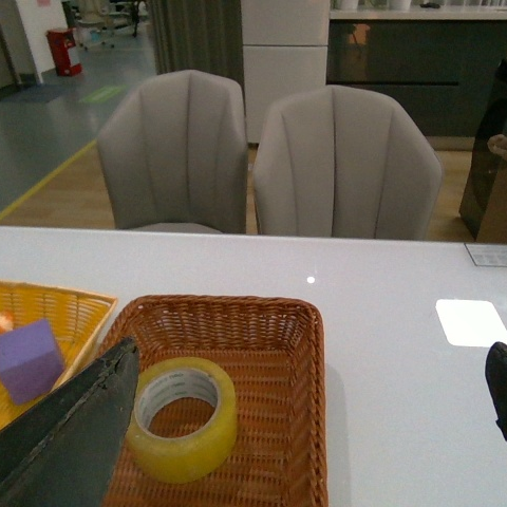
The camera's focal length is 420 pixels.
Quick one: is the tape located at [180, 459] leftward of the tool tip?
yes
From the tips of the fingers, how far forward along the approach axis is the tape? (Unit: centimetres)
Something like 15.3cm.
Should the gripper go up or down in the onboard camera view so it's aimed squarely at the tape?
Head down to aim at the tape.
